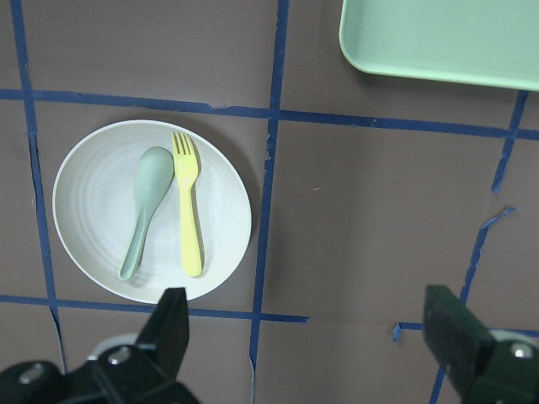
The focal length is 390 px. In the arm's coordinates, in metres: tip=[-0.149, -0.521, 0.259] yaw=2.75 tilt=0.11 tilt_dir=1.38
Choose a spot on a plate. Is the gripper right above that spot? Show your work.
Plate: at (93, 194)
Spot straight below the gripper: (287, 162)
Gap right in the image ≈ -0.199 m
Gap up in the image ≈ -0.028 m
Image right, in the arm's axes = (cos(yaw), sin(yaw)) = (cos(2.75), sin(2.75)) = (-0.924, 0.382)
Image up, in the arm's axes = (-sin(yaw), cos(yaw)) = (-0.382, -0.924)
Move = gap right * image right + gap up * image up = -0.199 * (-0.924, 0.382) + (-0.028) * (-0.382, -0.924) = (0.195, -0.050) m
Goal = tip + move = (-0.149, -0.521) + (0.195, -0.050) = (0.046, -0.571) m
Distance to move = sqrt(0.195^2 + (-0.050)^2) = 0.201 m
Lined up (within 0.02 m)? 0.201 >= 0.02, so no
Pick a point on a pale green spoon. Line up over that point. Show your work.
Pale green spoon: at (154, 174)
Spot straight below the gripper: (287, 162)
Gap right in the image ≈ -0.132 m
Gap up in the image ≈ -0.007 m
Image right, in the arm's axes = (cos(yaw), sin(yaw)) = (cos(2.75), sin(2.75)) = (-0.924, 0.382)
Image up, in the arm's axes = (-sin(yaw), cos(yaw)) = (-0.382, -0.924)
Move = gap right * image right + gap up * image up = -0.132 * (-0.924, 0.382) + (-0.007) * (-0.382, -0.924) = (0.125, -0.044) m
Goal = tip + move = (-0.149, -0.521) + (0.125, -0.044) = (-0.024, -0.565) m
Distance to move = sqrt(0.125^2 + (-0.044)^2) = 0.133 m
Already lined up (within 0.02 m)? 0.133 >= 0.02, so no
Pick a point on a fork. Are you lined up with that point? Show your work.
Fork: at (186, 164)
Spot straight below the gripper: (287, 162)
Gap right in the image ≈ -0.100 m
Gap up in the image ≈ 0.002 m
Image right, in the arm's axes = (cos(yaw), sin(yaw)) = (cos(2.75), sin(2.75)) = (-0.924, 0.382)
Image up, in the arm's axes = (-sin(yaw), cos(yaw)) = (-0.382, -0.924)
Move = gap right * image right + gap up * image up = -0.100 * (-0.924, 0.382) + 0.002 * (-0.382, -0.924) = (0.092, -0.040) m
Goal = tip + move = (-0.149, -0.521) + (0.092, -0.040) = (-0.057, -0.561) m
Distance to move = sqrt(0.092^2 + (-0.040)^2) = 0.100 m
Lined up (within 0.02 m)? 0.100 >= 0.02, so no
